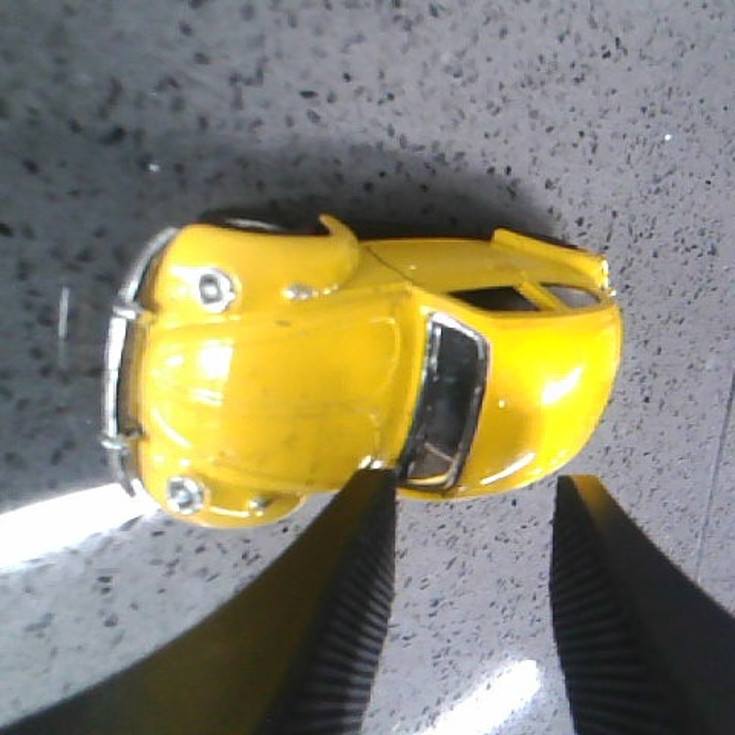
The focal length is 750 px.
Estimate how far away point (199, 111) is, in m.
0.10
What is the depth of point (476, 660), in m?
0.20
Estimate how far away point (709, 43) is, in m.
0.19
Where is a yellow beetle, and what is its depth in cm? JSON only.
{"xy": [282, 360], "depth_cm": 10.3}
